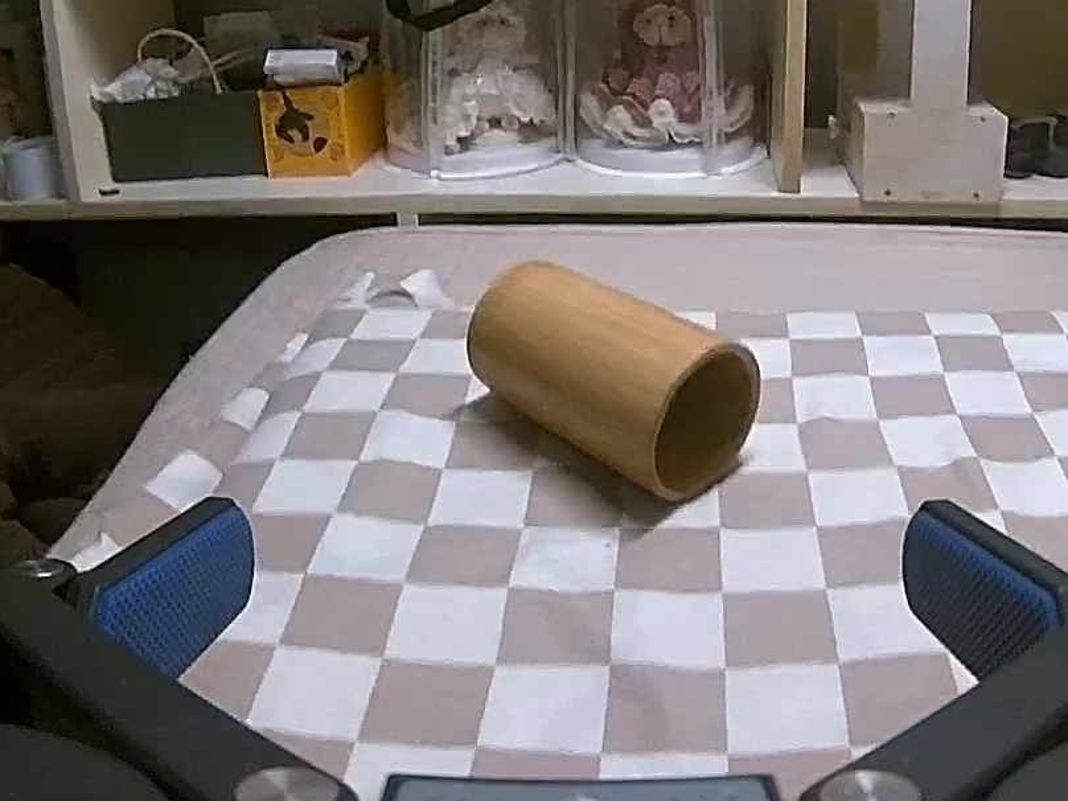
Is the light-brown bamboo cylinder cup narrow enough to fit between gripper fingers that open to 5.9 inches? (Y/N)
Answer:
Y.
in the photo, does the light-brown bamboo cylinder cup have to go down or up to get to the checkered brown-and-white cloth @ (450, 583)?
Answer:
Down.
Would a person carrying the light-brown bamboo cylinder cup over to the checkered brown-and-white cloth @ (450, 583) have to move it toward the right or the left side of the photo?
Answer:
Left.
